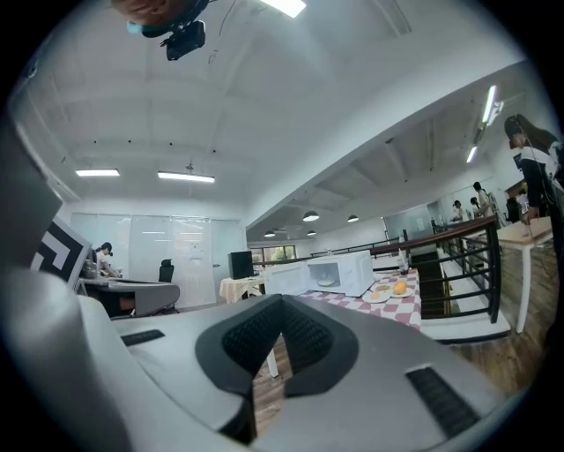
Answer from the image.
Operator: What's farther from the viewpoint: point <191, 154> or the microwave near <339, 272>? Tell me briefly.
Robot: Of the pair point <191, 154> and the microwave near <339, 272>, the one farther out is point <191, 154>.
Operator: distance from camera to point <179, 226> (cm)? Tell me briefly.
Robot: Measured from the camera, point <179, 226> is 309.5 centimeters away.
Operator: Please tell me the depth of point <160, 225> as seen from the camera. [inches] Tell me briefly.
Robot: From the viewpoint of this photo, point <160, 225> is 109.9 inches away.
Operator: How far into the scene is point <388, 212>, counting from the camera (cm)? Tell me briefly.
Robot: The distance between the lens and point <388, 212> is 396.8 centimeters.
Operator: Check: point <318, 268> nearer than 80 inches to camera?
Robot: Yes
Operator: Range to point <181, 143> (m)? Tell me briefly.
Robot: Point <181, 143> has a depth from the camera of 2.258 meters.
